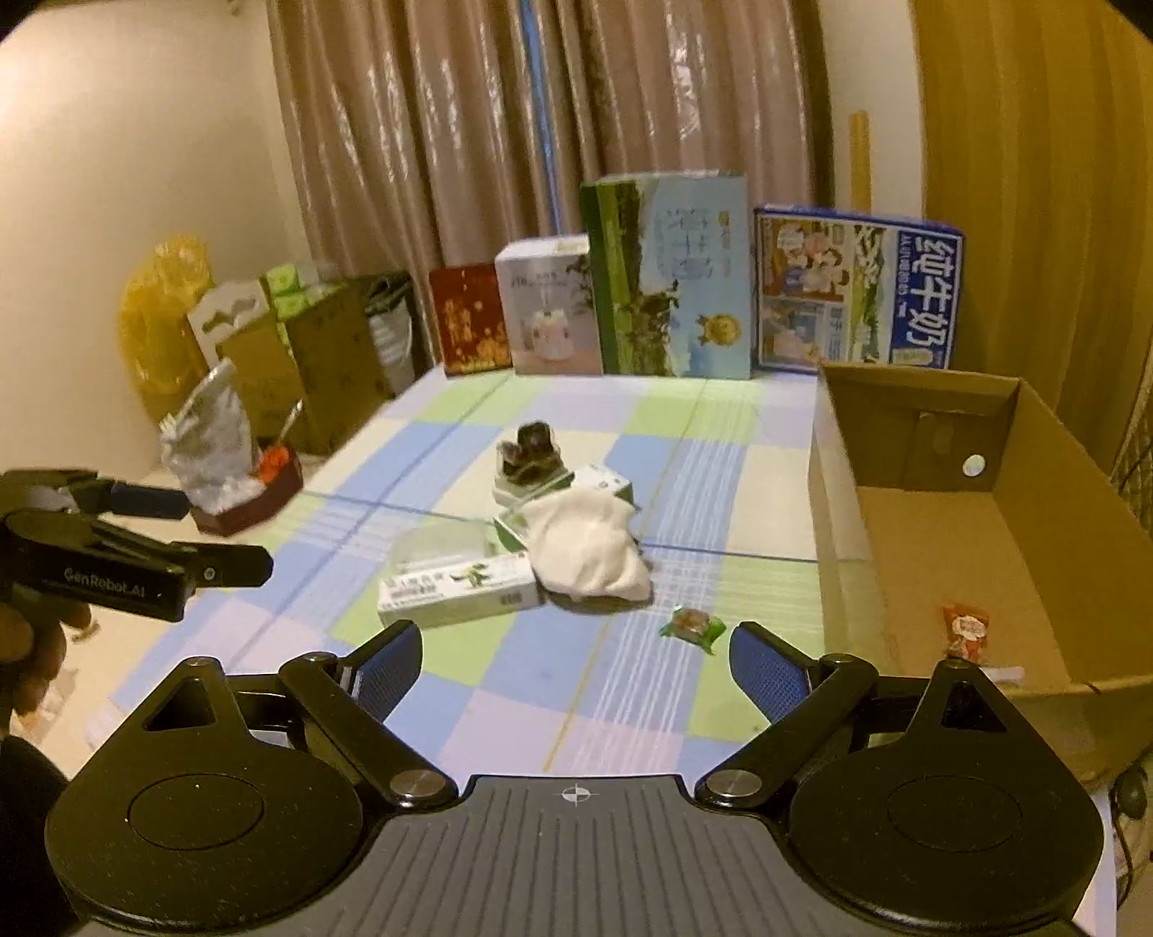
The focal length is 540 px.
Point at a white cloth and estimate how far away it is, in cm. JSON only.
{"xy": [582, 548], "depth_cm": 39.5}
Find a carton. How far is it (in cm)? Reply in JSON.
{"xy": [847, 287], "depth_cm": 57.9}
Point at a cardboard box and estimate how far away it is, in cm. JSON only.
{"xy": [1030, 538], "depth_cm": 34.5}
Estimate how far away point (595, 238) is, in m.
0.613
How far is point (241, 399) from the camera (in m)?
1.189
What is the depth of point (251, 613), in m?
0.432
